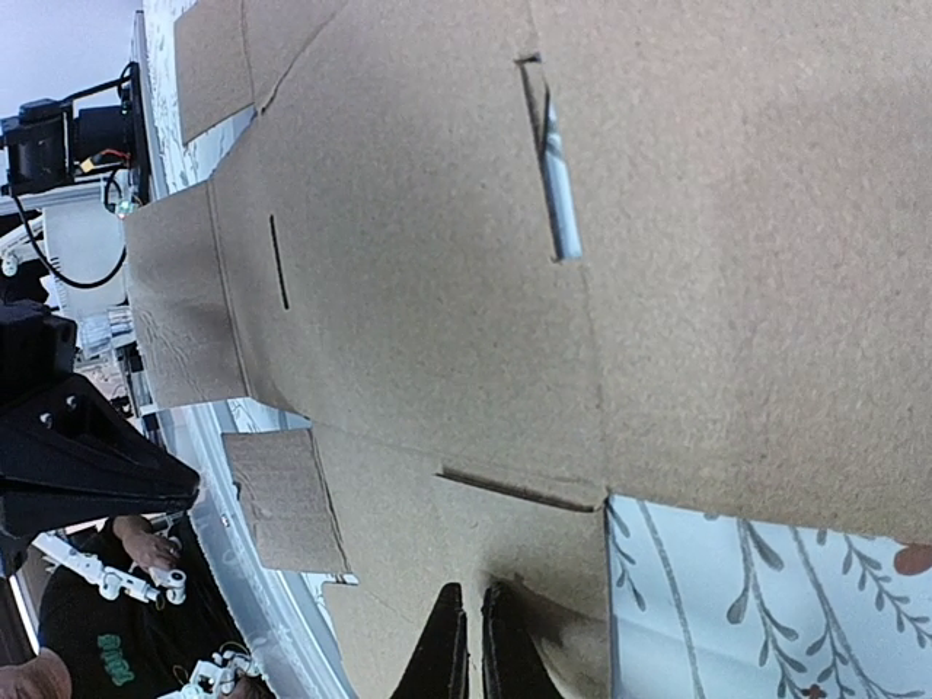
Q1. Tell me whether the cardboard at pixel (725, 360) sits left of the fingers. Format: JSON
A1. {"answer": false}

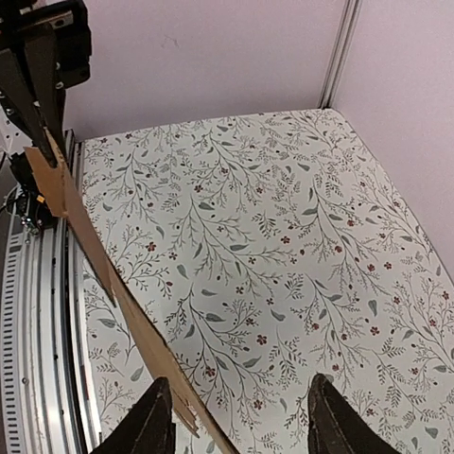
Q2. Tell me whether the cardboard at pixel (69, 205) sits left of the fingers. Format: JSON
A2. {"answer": true}

